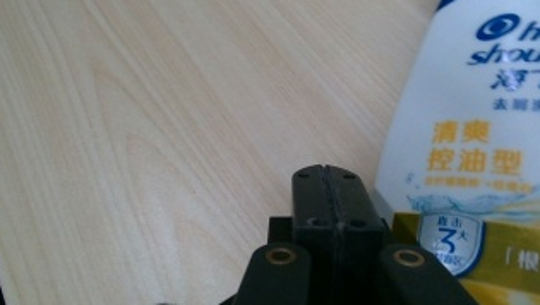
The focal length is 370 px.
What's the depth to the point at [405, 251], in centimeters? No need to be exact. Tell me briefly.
Depth: 7 centimetres.
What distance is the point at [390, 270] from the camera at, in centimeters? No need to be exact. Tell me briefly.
That's 6 centimetres.
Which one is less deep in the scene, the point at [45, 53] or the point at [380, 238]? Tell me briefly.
Looks like the point at [380, 238].
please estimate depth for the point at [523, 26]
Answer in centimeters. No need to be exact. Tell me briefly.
About 9 centimetres.
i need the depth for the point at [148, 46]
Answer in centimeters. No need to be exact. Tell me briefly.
17 centimetres.
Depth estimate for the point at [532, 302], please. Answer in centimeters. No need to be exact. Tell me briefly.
It's roughly 8 centimetres from the lens.
